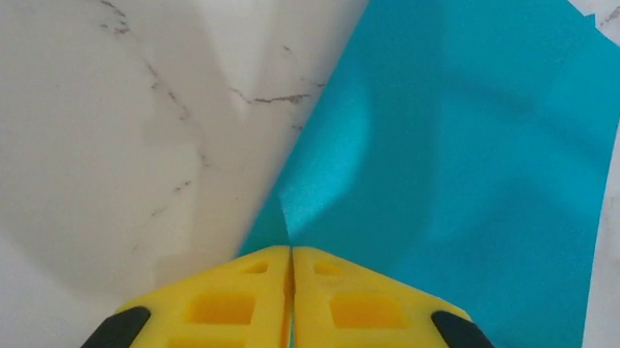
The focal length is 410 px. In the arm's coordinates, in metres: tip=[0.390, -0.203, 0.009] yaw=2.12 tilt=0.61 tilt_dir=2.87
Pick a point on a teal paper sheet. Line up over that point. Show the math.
Teal paper sheet: pixel (448, 164)
Going straight down, the gripper lands at: (290, 268)
Error right in the picture ≈ 0.044 m
Error up in the picture ≈ 0.022 m
Picture right, in the arm's axes = (cos(yaw), sin(yaw)) = (cos(2.12), sin(2.12)) = (-0.522, 0.853)
Picture up, in the arm's axes = (-sin(yaw), cos(yaw)) = (-0.853, -0.522)
Move = error right · picture right + error up · picture up = 0.044 · (-0.522, 0.853) + 0.022 · (-0.853, -0.522) = (-0.042, 0.026) m
Goal = tip + move = (0.390, -0.203) + (-0.042, 0.026) = (0.348, -0.177) m
Distance to move = √((-0.042)² + 0.026²) = 0.049 m
Lined up already (within 0.02 m)? 0.049 ≥ 0.02, so no
